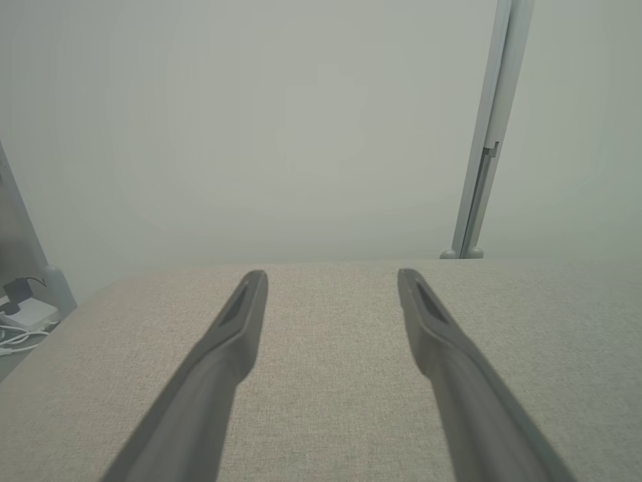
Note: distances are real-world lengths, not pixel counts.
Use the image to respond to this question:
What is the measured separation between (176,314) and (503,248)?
77.9cm

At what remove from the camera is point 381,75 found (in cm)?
64.1

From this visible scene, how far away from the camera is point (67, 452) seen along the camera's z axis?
24.0cm

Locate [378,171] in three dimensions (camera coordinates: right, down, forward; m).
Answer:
(0.127, -0.153, 0.718)

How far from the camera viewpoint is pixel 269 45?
61.2 cm

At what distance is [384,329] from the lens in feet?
1.134

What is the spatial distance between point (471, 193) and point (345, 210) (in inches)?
11.84

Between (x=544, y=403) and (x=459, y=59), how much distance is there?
0.625m

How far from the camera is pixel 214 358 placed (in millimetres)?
74

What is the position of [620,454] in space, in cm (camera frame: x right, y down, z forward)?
(22.3, 15.9, 21.5)

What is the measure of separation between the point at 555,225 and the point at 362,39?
64.2 cm

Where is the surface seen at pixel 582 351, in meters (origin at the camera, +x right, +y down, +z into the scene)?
(0.263, 0.110, 0.304)

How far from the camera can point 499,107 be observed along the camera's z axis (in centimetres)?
67.9

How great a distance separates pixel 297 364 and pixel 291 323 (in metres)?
0.064

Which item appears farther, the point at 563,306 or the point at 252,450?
the point at 563,306

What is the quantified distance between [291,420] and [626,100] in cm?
92.3

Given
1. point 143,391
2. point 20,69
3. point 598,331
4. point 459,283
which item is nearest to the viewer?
point 143,391

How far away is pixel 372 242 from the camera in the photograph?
79.2 cm

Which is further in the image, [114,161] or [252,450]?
[114,161]

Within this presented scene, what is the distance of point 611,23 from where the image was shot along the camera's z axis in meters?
0.608

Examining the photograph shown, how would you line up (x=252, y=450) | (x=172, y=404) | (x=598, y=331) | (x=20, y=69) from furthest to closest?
(x=20, y=69) → (x=598, y=331) → (x=252, y=450) → (x=172, y=404)

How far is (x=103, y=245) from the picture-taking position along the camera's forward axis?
757 mm

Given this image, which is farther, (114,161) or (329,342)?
(114,161)
